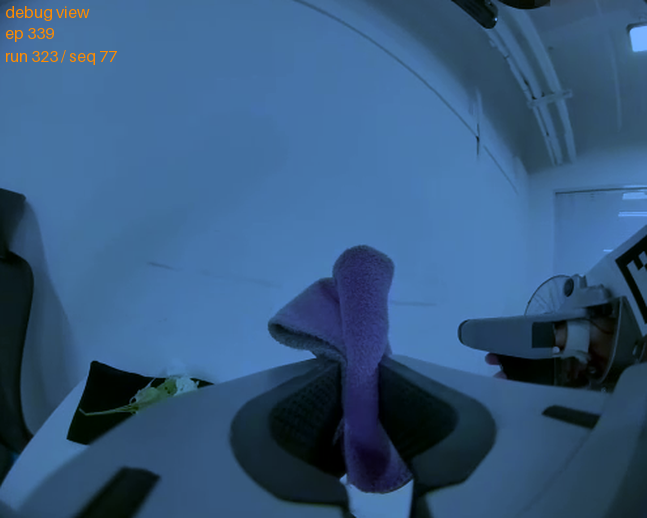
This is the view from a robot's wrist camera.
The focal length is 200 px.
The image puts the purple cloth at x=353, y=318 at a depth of 10.1 centimetres.
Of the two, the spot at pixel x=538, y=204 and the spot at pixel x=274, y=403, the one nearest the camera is the spot at pixel x=274, y=403.
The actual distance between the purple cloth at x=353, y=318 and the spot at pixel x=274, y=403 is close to 5.5 centimetres.
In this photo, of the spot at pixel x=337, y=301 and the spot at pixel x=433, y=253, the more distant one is the spot at pixel x=433, y=253.
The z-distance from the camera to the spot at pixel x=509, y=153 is 111.4 centimetres.
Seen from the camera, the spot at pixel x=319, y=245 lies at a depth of 57.2 centimetres.
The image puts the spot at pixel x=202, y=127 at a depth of 43.0 centimetres.
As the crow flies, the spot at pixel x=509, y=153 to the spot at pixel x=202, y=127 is 205.8 centimetres.
